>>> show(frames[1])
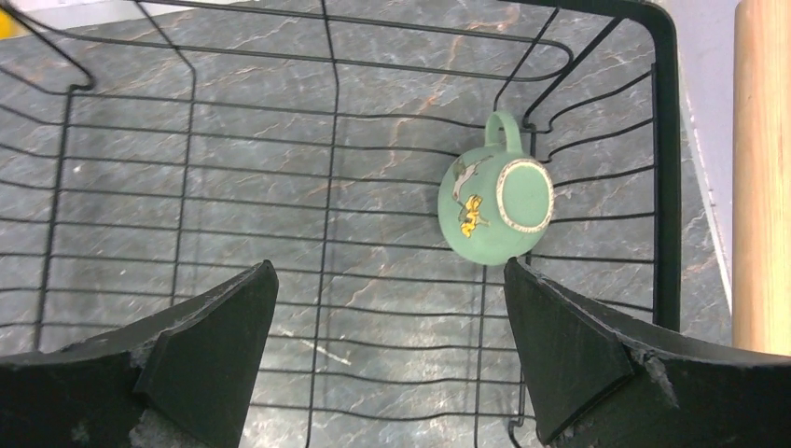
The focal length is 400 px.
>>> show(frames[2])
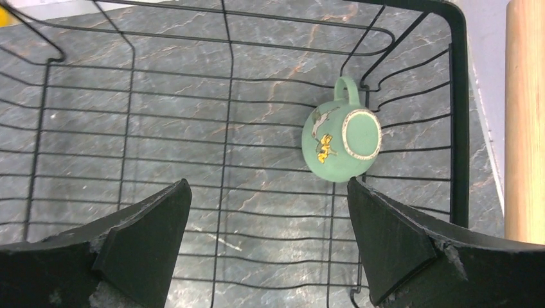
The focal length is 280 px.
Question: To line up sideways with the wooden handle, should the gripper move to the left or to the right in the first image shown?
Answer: right

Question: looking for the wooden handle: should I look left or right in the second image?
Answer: right

